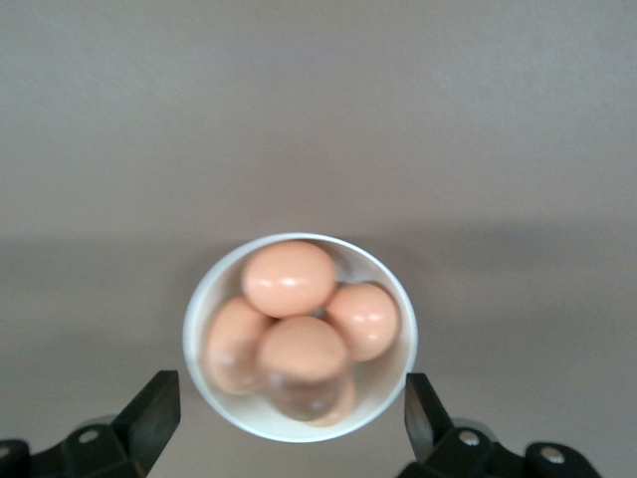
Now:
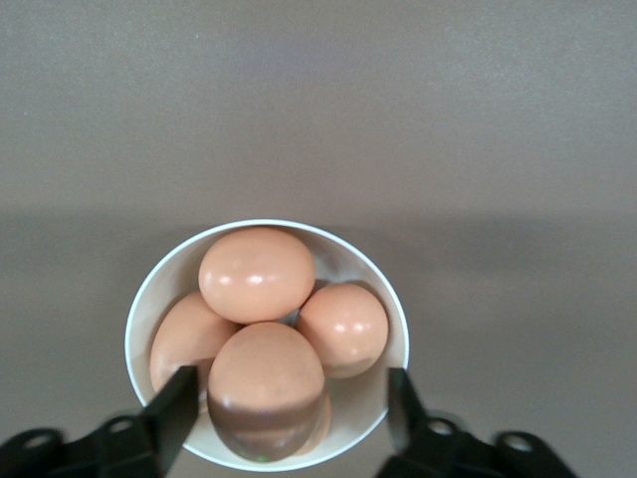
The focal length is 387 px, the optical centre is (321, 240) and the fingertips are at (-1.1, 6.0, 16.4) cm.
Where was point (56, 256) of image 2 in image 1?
[117, 273]
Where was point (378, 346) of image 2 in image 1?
[391, 332]
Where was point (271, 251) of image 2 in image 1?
[300, 260]
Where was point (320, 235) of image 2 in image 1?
[339, 244]
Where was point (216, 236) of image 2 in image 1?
[253, 250]
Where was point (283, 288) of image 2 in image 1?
[311, 288]
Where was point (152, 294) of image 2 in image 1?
[204, 299]
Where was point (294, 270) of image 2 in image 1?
[319, 274]
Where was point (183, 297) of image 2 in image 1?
[229, 300]
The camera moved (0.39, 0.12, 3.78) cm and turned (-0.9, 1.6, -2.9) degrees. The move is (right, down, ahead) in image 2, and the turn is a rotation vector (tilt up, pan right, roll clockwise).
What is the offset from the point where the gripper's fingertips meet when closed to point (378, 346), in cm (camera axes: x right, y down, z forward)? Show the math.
In image 1: (391, 332)
Lens distortion: small
Corrected for the turn = (391, 332) rotated by (0.9, -1.6, 2.9) degrees = (375, 328)
Disparity in y = 328 - 346 = -18 px
Pixels from centre = 328 - 240 = 88 px
Depth = (focal length * move down - pixels from centre * move ahead) / disparity = (387 * 0.12 - 88 * 3.78) / (-18) = (46.44 - 332.64) / (-18) = -286.2 / (-18) = 15.9 cm
Right of the camera = (x - centre x) * depth / focal length = (378 - 321) * 15.9 / 387 = 2.3 cm
Down from the camera = (y - centre y) * depth / focal length = (346 - 240) * 15.9 / 387 = 4.4 cm
From the fingertips = (right, down, depth) - fingertips = (2.3, 4.4, 15.9) - (-1.1, 6.0, 16.4) = (3.4, -1.6, -0.5) cm
Between the fingers? maybe
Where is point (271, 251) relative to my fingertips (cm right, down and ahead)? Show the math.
In image 1: (300, 260)
Lens distortion: small
Corrected for the turn = (300, 260) rotated by (0.9, -1.6, 2.9) degrees = (288, 253)
Disparity in x = 288 - 271 = 17 px
Pixels from centre = 288 - 321 = -33 px
Depth = (focal length * move right - pixels from centre * move ahead) / disparity = (387 * 0.39 - (-33) * 3.78) / 17 = (150.93 - (-124.74)) / 17 = 275.67 / 17 = 16.2 cm
Right of the camera = (x - centre x) * depth / focal length = (271 - 321) * 16.2 / 387 = -2.1 cm
Down from the camera = (y - centre y) * depth / focal length = (251 - 240) * 16.2 / 387 = 0.5 cm
From the fingertips = (right, down, depth) - fingertips = (-2.1, 0.5, 16.2) - (-1.1, 6.0, 16.4) = (-1.0, -5.5, -0.2) cm
Between the fingers? no
